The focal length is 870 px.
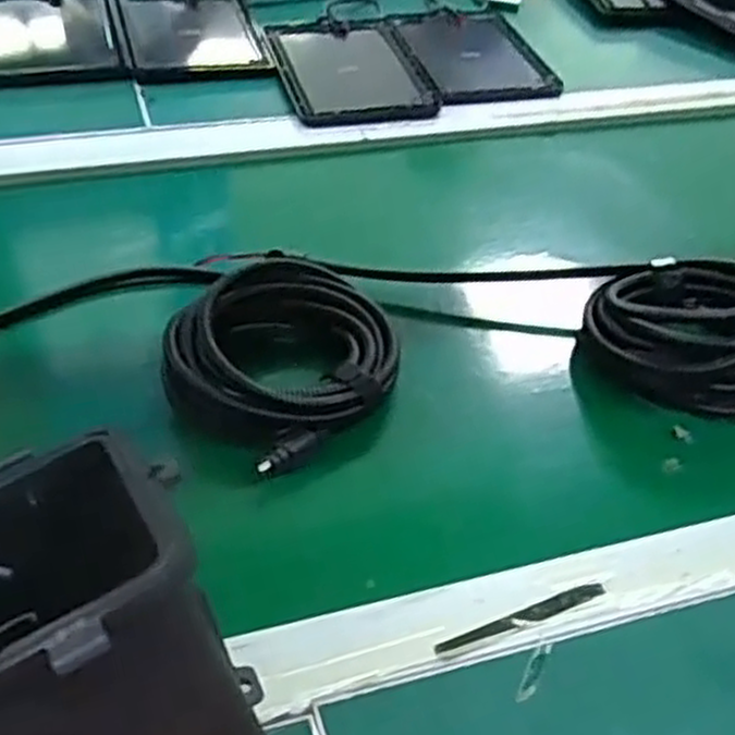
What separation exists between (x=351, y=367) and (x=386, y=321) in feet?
0.142

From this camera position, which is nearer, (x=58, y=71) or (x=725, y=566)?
(x=725, y=566)

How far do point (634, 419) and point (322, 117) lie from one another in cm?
35.1

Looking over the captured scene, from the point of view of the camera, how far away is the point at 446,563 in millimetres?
477

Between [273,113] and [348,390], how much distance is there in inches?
13.18

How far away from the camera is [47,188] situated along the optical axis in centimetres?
69.4

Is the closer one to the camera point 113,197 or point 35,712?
point 35,712

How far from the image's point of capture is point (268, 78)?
0.752m

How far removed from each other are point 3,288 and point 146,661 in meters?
0.569

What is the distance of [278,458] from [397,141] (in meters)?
0.349

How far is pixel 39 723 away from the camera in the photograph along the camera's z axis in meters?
0.194

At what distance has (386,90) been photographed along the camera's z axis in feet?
2.412

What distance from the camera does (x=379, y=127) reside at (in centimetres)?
70.9

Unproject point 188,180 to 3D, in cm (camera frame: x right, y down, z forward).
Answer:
(-13.8, -14.3, 70.8)

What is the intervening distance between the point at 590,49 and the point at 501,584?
2.078 feet

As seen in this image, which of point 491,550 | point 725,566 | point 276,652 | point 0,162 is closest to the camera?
point 276,652

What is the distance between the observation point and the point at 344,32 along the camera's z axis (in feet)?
2.662

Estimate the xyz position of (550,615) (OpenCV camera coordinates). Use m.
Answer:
(0.086, 0.116, 0.396)

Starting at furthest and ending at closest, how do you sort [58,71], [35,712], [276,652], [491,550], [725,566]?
1. [58,71]
2. [491,550]
3. [725,566]
4. [276,652]
5. [35,712]

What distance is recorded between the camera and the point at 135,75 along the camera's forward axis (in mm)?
749

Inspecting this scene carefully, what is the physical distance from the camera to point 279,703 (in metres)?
0.357

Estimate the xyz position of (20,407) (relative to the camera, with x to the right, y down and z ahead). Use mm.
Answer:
(-319, 39, 817)

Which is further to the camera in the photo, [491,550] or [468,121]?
[468,121]
